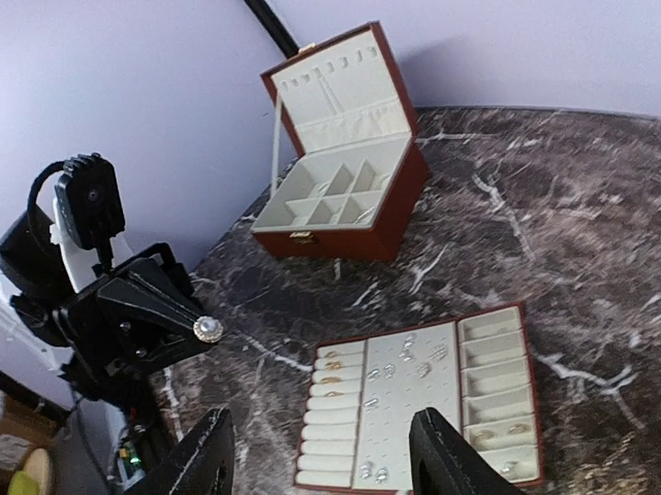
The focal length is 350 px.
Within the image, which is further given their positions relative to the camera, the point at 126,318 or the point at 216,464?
the point at 126,318

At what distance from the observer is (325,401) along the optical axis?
31.8 centimetres

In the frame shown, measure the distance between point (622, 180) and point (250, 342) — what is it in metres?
0.511

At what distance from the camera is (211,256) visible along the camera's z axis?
2.312ft

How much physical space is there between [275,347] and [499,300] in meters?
0.273

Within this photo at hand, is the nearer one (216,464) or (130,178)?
(216,464)

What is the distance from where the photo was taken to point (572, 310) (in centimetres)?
25.6

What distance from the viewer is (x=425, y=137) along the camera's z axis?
56.1cm

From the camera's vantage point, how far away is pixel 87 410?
0.583 meters

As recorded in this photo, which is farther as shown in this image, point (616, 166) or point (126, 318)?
point (616, 166)

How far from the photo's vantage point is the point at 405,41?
1.835ft

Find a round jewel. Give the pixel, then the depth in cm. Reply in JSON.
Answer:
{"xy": [209, 328], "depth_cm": 16.7}

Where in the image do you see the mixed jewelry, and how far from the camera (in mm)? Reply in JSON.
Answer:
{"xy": [389, 370], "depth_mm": 302}

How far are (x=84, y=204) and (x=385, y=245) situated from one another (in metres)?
0.319

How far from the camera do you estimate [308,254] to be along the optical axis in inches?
20.03

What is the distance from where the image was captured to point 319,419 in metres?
0.306

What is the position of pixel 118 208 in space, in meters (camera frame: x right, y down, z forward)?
(-0.126, -0.025, 0.195)

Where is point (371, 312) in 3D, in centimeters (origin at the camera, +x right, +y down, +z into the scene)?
(5.7, 7.2, 38.9)

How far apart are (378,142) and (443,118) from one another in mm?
161
